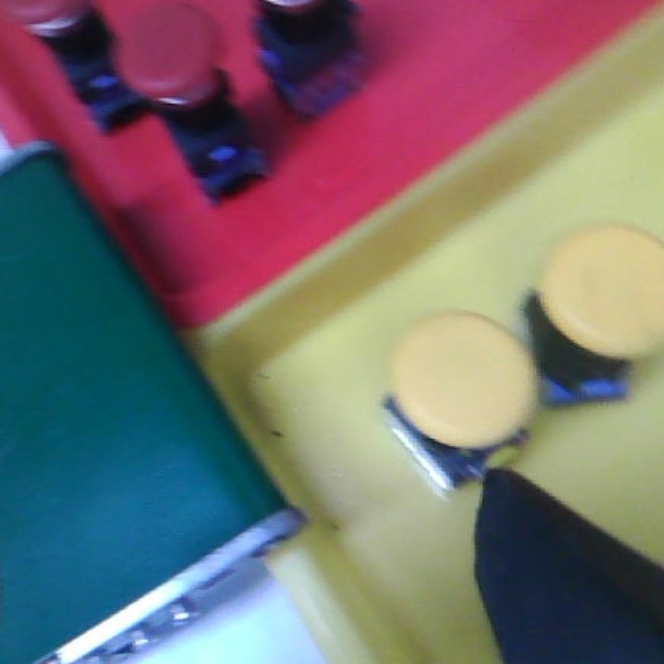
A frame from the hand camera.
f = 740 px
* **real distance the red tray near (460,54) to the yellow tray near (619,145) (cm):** 7.6
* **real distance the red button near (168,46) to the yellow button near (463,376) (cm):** 15.0
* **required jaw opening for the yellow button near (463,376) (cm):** 4.1
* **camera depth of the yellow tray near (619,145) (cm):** 30.1
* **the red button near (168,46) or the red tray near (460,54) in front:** red button
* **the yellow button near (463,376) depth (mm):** 212
